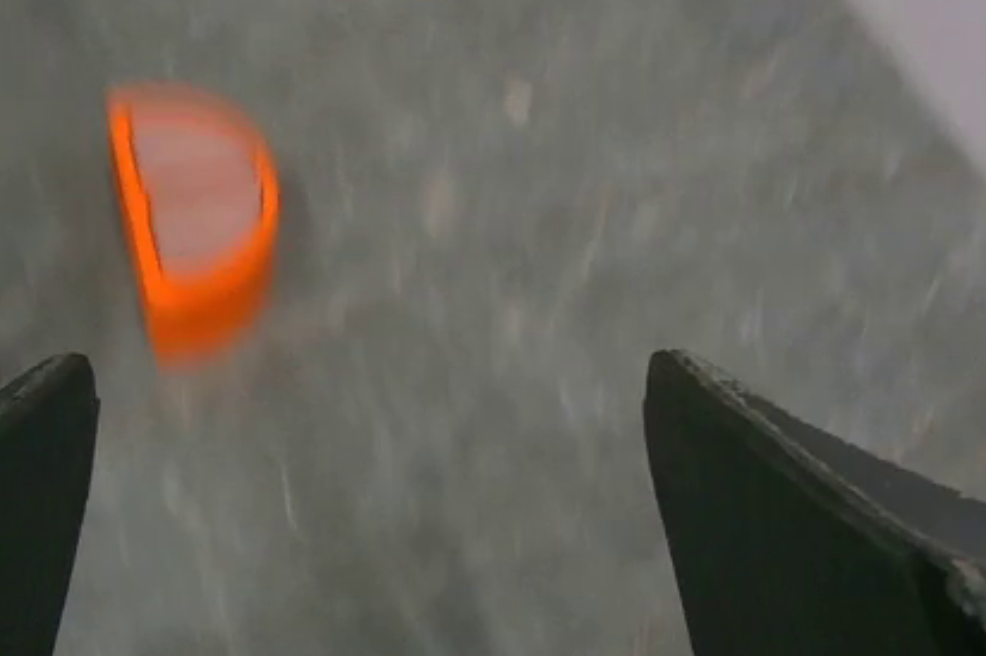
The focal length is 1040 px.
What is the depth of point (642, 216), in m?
0.318
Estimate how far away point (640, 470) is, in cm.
26.8
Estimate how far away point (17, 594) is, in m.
0.116
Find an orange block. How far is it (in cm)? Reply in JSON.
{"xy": [195, 166], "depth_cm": 26.9}
